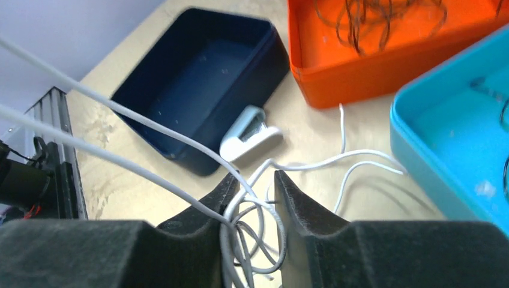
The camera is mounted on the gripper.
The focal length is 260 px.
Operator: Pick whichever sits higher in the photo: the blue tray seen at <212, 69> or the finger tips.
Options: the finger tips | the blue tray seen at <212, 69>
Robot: the blue tray seen at <212, 69>
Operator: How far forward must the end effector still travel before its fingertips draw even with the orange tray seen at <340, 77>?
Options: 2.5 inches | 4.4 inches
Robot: 4.4 inches
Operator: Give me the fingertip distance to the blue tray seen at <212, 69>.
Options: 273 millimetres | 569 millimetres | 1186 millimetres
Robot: 273 millimetres
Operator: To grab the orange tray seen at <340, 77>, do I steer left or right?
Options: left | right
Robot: right
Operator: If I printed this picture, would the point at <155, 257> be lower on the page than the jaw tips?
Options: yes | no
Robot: yes
